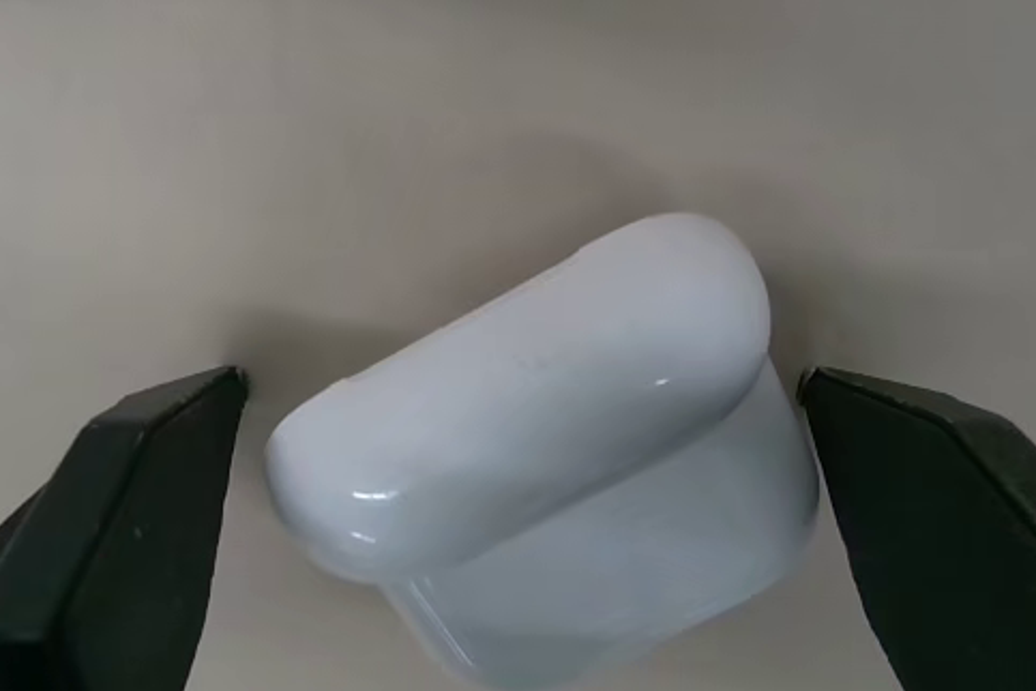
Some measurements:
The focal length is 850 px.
### Estimate the white case's real width, not how big it looks in the image. Reply in plain English.
I'd estimate 47 mm.

